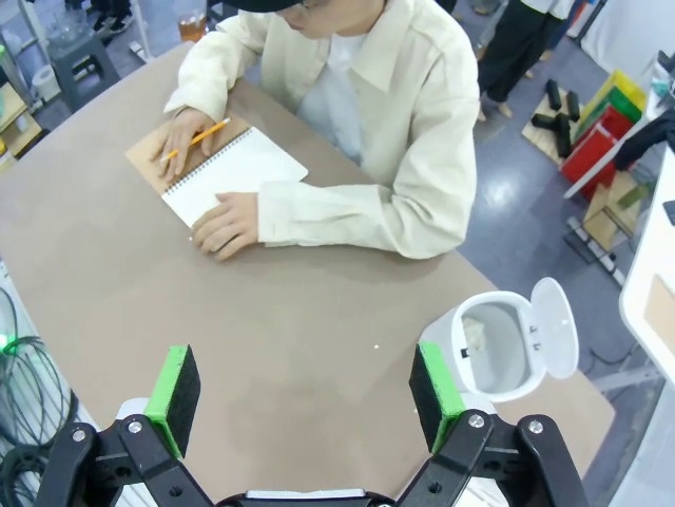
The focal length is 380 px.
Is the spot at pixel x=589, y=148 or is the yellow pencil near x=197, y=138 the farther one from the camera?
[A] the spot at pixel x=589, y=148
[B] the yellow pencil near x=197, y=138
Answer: A
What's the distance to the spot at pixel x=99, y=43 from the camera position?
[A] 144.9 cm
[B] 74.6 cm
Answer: A
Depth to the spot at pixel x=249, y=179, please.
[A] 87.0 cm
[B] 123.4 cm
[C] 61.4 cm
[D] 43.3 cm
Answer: C
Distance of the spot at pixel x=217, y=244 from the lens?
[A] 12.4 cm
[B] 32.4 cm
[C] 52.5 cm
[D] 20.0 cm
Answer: C
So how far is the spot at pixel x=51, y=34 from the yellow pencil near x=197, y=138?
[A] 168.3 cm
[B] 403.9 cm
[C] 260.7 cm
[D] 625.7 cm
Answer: A
